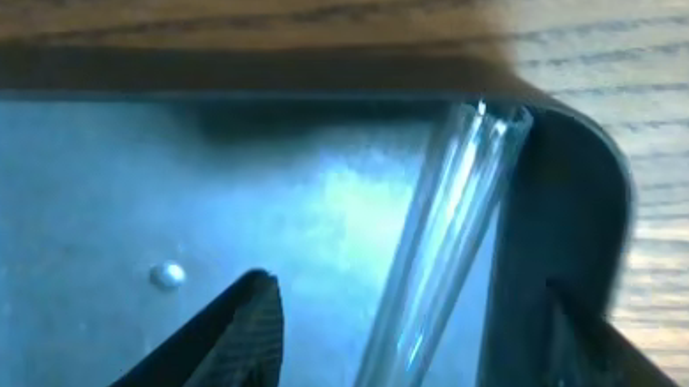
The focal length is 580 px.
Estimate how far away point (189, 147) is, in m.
0.13
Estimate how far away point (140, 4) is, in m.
0.12
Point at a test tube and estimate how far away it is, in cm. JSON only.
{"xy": [481, 133], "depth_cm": 12.9}
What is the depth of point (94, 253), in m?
0.14
